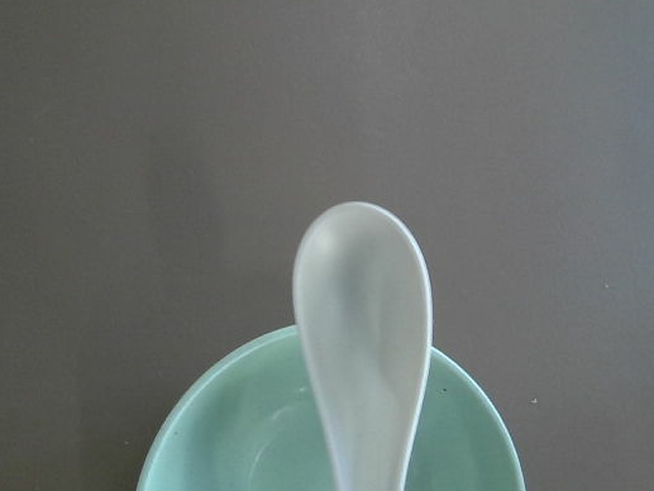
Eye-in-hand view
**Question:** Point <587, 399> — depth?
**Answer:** 27.9 centimetres

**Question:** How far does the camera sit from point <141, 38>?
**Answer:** 26.7 centimetres

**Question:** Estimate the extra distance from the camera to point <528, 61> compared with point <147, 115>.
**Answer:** 4.4 centimetres

